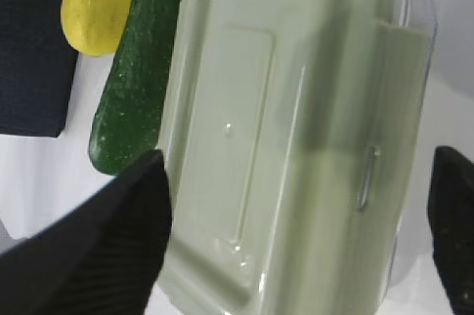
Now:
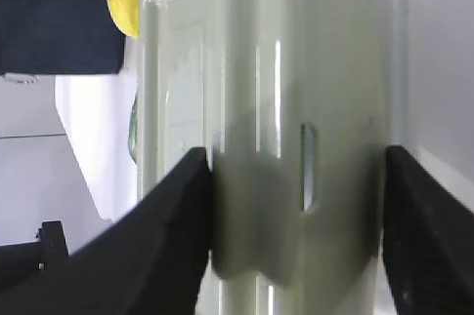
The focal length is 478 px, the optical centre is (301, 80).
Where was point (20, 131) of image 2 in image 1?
out of view
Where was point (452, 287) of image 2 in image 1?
on the gripper
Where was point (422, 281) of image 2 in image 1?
on the gripper
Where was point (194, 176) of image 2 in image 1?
on the gripper
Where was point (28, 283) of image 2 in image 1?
on the gripper
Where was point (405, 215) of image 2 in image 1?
on the gripper
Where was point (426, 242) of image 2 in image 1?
on the gripper
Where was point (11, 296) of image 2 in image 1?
on the gripper
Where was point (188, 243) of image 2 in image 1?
on the gripper
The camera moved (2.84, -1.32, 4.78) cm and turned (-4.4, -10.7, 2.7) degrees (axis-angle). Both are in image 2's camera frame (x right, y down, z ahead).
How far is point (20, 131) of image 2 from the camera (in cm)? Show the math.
Same point in image 1: out of view, so can't triangulate
Depth by eye ~ 136.9 cm
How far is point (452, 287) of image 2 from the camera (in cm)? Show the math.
Same point in image 1: it moves with the camera, so can't triangulate
Depth by eye ~ 6.9 cm
